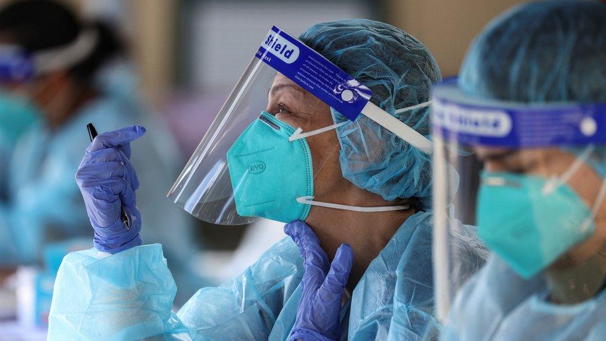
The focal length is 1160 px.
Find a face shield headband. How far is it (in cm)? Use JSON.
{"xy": [332, 84], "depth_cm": 122.7}
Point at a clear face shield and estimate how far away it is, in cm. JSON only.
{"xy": [277, 138], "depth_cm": 128.0}
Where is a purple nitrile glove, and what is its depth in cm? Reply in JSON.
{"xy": [110, 189], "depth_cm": 123.9}
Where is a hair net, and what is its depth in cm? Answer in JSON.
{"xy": [391, 92], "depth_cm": 124.5}
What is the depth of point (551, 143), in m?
0.939
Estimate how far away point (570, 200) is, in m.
0.955
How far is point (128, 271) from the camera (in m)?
1.254
